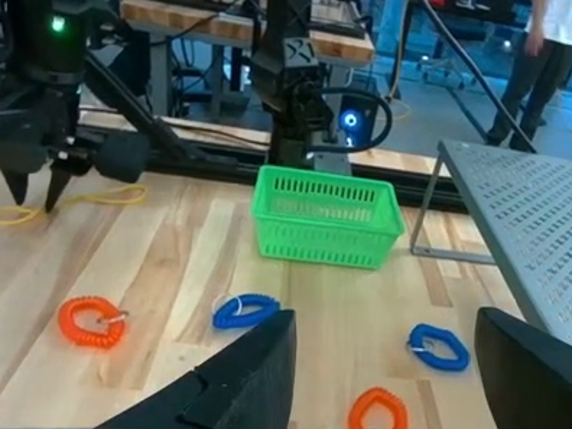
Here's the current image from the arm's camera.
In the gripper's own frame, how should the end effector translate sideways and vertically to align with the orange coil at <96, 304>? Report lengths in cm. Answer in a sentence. It's 21.8 cm to the left and 11.5 cm down in the gripper's frame.
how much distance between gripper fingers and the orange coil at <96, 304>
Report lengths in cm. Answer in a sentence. That's about 34.9 cm.
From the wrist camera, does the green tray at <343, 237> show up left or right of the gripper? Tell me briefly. From what I can see, left.
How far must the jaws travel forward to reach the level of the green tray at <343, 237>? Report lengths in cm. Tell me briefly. Close to 35.1 cm.
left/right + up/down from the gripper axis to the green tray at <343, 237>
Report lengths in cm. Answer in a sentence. The in-plane displacement from the gripper axis to the green tray at <343, 237> amounts to 1.9 cm to the left and 9.3 cm down.
